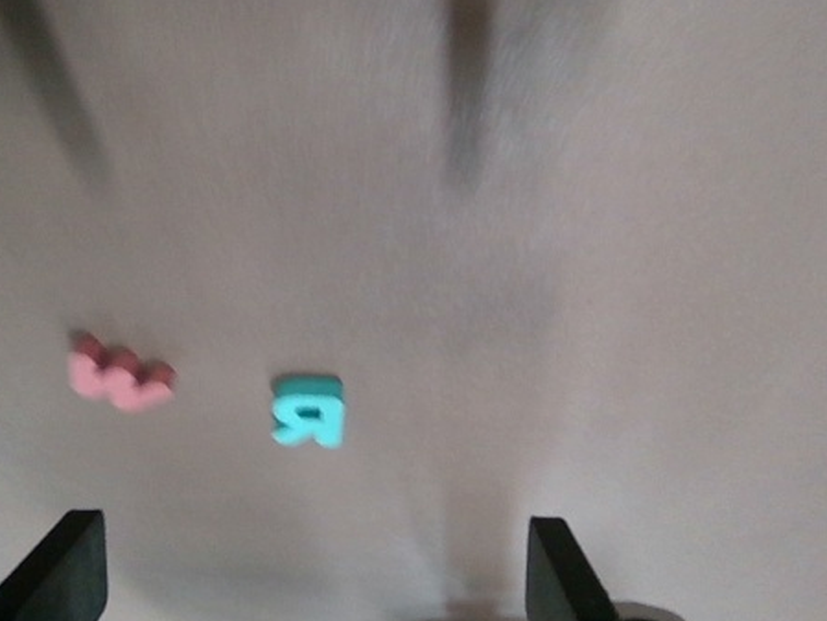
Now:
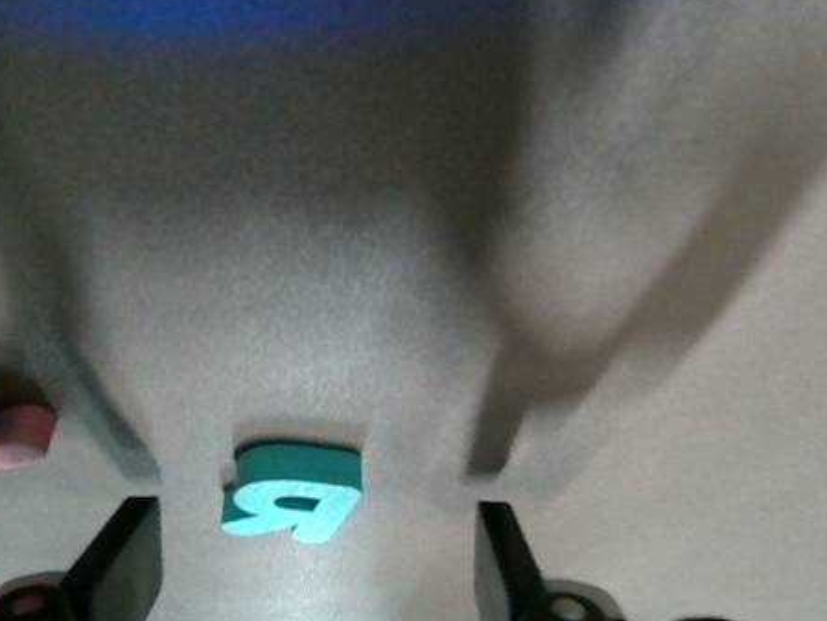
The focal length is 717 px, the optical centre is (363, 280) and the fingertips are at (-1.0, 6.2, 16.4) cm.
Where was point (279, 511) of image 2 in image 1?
[300, 420]
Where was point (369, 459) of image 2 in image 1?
[346, 379]
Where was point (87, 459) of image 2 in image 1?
[194, 397]
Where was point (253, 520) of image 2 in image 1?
[287, 428]
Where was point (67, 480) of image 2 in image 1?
[186, 415]
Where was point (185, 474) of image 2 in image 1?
[246, 401]
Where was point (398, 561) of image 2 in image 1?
[411, 461]
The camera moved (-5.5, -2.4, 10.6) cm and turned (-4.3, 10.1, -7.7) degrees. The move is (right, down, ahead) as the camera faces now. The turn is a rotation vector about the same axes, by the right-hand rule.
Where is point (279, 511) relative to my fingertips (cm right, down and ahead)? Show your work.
Match in image 1: (300, 420)
Lens distortion: small
Without the rotation = (300, 420) rotated by (4.3, -10.1, 7.7) degrees = (156, 350)
Shift in y = 350 - 511 = -161 px
Pixels from centre = 350 - 280 = 70 px
Depth = (focal length * move down - pixels from centre * move ahead) / shift = (717 * (-2.4) - 70 * 10.6) / (-161) = (-1720.8 - 742) / (-161) = -2462.8 / (-161) = 15.3 cm
Right of the camera = (x - centre x) * depth / focal length = (279 - 363) * 15.3 / 717 = -1.8 cm
Down from the camera = (y - centre y) * depth / focal length = (511 - 280) * 15.3 / 717 = 4.9 cm
Offset = (right, down, depth) - fingertips = (-1.8, 4.9, 15.3) - (-1.0, 6.2, 16.4) = (-0.8, -1.3, -1.1) cm
Would closing now pinch that exact spot? maybe
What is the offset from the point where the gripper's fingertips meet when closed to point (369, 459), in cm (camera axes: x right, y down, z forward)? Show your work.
Match in image 1: (346, 379)
Lens distortion: small
Without the rotation = (346, 379) rotated by (4.3, -10.1, 7.7) degrees = (209, 314)
Shift in x = 209 - 369 = -160 px
Pixels from centre = 209 - 363 = -154 px
Depth = (focal length * move right - pixels from centre * move ahead) / shift = (717 * (-5.5) - (-154) * 10.6) / (-160) = (-3943.5 - (-1632.4)) / (-160) = -2311.1 / (-160) = 14.4 cm
Right of the camera = (x - centre x) * depth / focal length = (369 - 363) * 14.4 / 717 = 0.1 cm
Down from the camera = (y - centre y) * depth / focal length = (459 - 280) * 14.4 / 717 = 3.6 cm
Offset = (right, down, depth) - fingertips = (0.1, 3.6, 14.4) - (-1.0, 6.2, 16.4) = (1.1, -2.6, -2.0) cm
Would closing now pinch that exact spot? no
